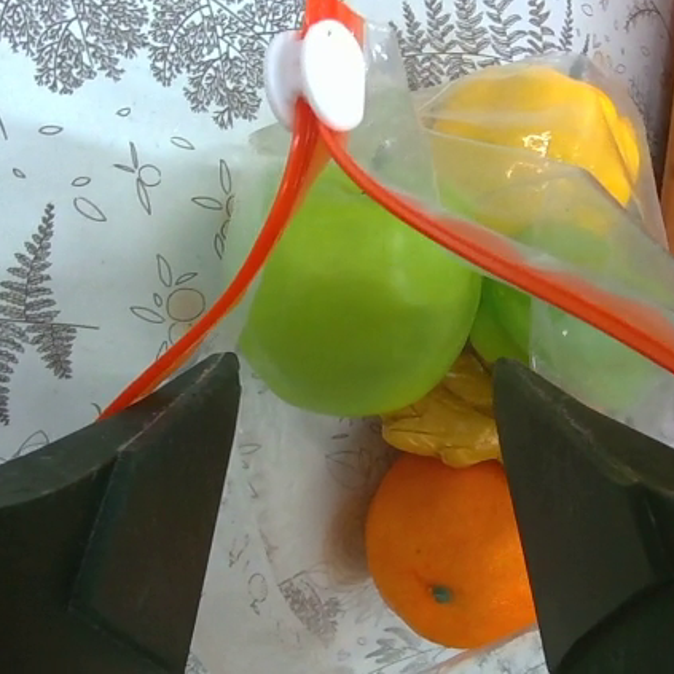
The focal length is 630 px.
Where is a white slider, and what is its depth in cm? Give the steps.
Location: (338, 88)
Edge pixels: (265, 76), (365, 76)
Apparent span = 365 - 265 = 100 px
Actual span: about 1.8 cm
Distance from the camera = focal length * actual span / apparent span = 630 * 1.8 / 100 = 11.3 cm
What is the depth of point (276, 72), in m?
0.11
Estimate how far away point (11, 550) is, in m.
0.06
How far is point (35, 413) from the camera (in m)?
0.17
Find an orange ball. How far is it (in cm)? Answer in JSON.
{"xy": [448, 569], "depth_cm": 20.9}
